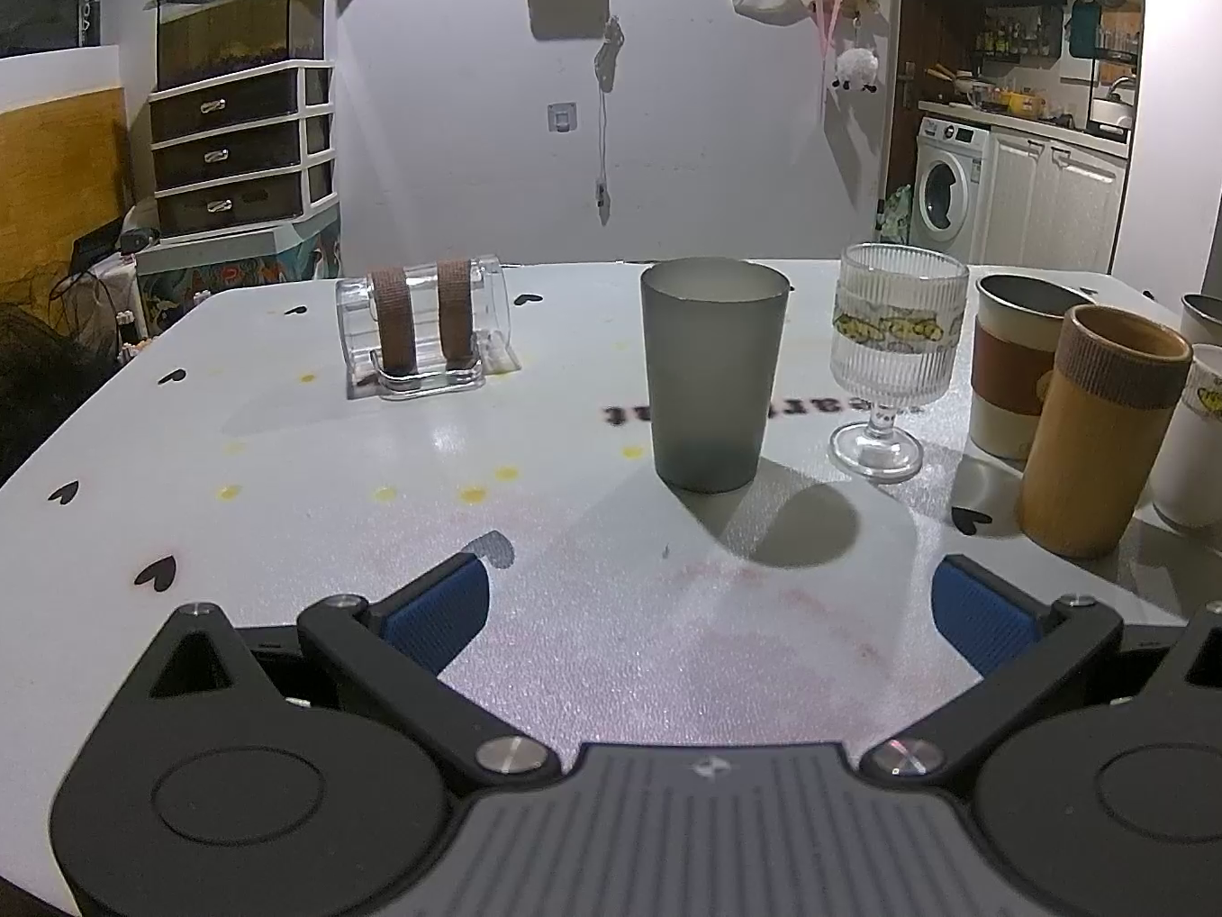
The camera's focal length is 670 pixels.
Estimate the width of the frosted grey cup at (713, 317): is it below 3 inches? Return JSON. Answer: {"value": true}
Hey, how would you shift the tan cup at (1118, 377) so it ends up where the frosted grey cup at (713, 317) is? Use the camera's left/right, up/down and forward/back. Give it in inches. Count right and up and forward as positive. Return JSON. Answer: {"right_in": -7.4, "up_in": 1.1, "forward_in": 1.7}
